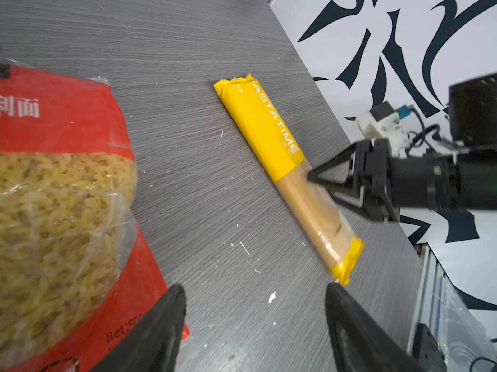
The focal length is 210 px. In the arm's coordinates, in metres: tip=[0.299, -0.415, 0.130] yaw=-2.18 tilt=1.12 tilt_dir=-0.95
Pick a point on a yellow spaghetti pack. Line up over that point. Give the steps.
Yellow spaghetti pack: at (243, 96)
Where the gripper would land: (177, 303)
Gap right in the picture ≈ 0.034 m
Gap up in the picture ≈ 0.226 m
Picture right, in the arm's axes = (cos(yaw), sin(yaw)) = (cos(-2.18), sin(-2.18)) = (-0.572, -0.820)
Picture up, in the arm's axes = (-sin(yaw), cos(yaw)) = (0.820, -0.572)
Move = gap right × picture right + gap up × picture up = 0.034 × (-0.572, -0.820) + 0.226 × (0.820, -0.572) = (0.166, -0.157) m
New position = tip + move = (0.299, -0.415) + (0.166, -0.157) = (0.465, -0.572) m
Distance to move = √(0.166² + (-0.157)²) = 0.228 m
Lined up to begin with (within 0.02 m)? 0.228 ≥ 0.02, so no
